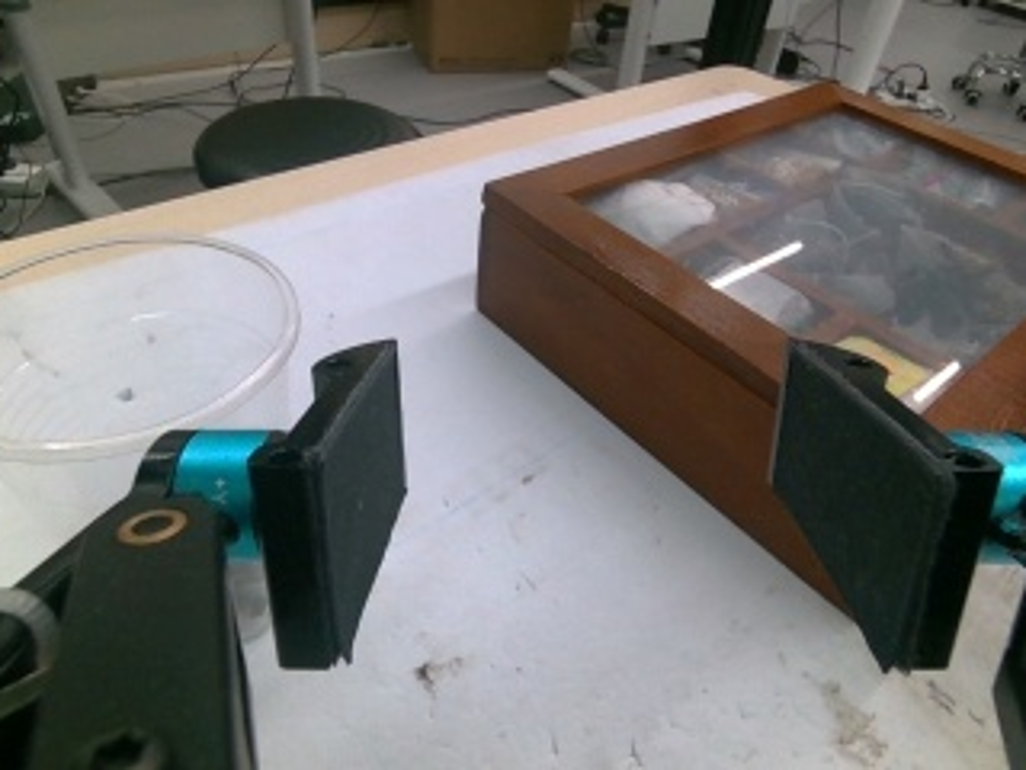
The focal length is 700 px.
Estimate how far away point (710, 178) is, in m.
0.32
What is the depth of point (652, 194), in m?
0.29
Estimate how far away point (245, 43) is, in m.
1.65
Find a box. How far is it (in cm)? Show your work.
Location: (476, 36)
Endpoints: (415, 36), (569, 36)
Span in pixels = 569 - 415 = 154 px
Physical span ≈ 54.4 cm
Depth = focal length * physical span / span in pixels = 700 * 54.4 / 154 = 247.3 cm
